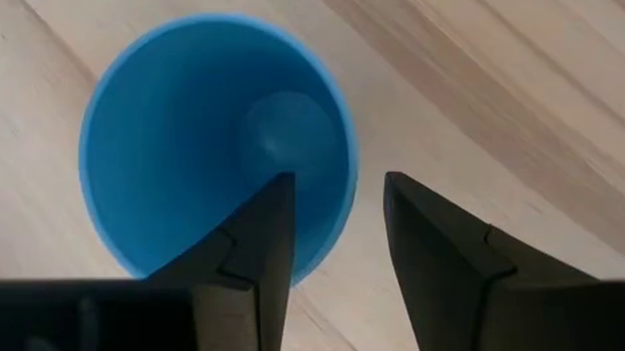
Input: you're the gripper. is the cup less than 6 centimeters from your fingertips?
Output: No.
